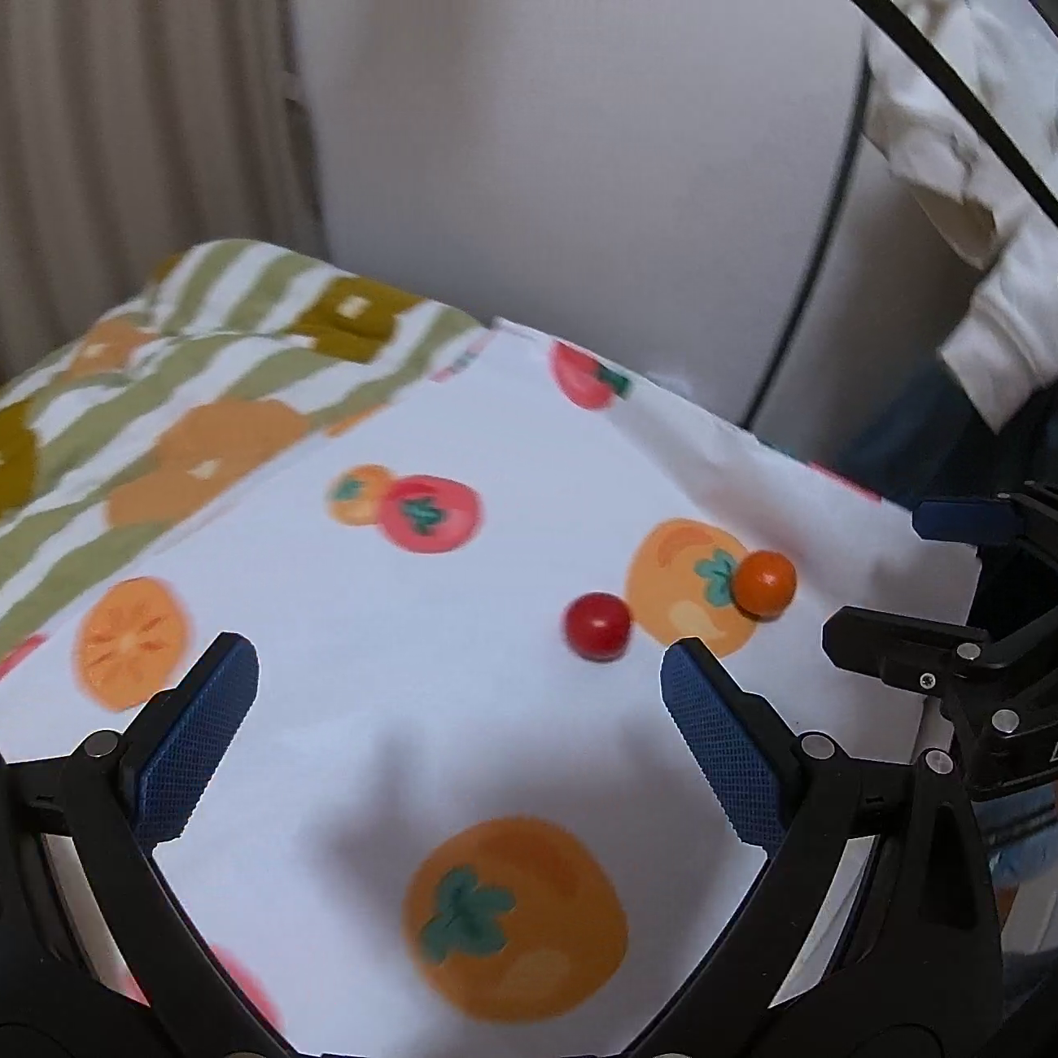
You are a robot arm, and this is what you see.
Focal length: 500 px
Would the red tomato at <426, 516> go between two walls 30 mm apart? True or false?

False.

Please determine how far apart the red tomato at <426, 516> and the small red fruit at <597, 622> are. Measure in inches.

5 in.

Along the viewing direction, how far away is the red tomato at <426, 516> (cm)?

29 cm.

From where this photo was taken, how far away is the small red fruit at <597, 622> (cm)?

22 cm.

